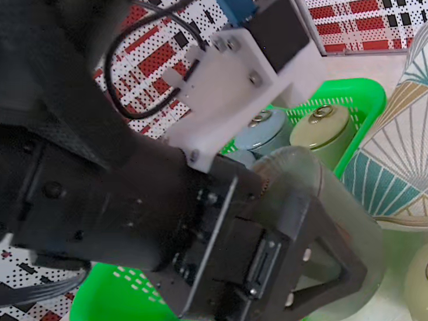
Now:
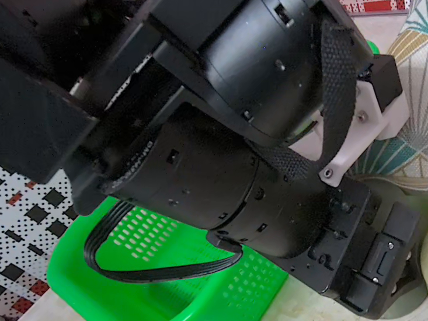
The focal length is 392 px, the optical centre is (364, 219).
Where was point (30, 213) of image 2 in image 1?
hidden
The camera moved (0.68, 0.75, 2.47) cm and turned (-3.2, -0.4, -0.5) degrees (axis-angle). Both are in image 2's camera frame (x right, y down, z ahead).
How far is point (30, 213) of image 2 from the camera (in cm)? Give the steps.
Match in image 1: hidden, so can't triangulate
Depth by eye ~ 56.1 cm
